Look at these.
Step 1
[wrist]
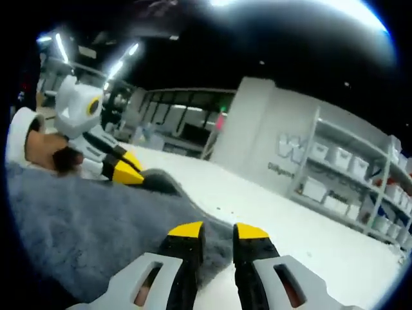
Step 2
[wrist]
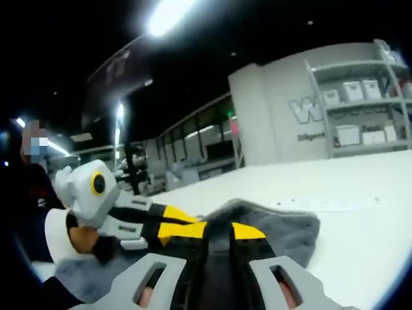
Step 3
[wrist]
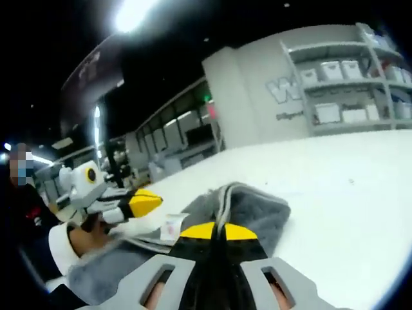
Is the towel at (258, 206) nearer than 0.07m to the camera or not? No
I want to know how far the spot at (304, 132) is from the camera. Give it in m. 1.99m
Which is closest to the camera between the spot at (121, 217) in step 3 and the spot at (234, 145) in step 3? The spot at (121, 217) in step 3
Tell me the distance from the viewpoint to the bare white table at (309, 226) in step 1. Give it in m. 0.36m
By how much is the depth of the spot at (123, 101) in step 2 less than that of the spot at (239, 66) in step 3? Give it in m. 1.77m
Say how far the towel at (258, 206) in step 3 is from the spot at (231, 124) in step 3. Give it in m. 2.61m
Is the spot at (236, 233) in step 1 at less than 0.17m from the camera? Yes
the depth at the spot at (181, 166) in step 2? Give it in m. 2.43m
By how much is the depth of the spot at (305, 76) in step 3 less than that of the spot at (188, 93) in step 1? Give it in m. 2.91m
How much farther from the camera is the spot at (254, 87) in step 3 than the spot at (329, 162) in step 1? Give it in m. 0.80m
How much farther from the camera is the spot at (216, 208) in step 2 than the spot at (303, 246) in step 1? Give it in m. 0.12m
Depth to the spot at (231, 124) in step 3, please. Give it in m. 2.65m
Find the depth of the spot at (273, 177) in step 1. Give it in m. 2.30m
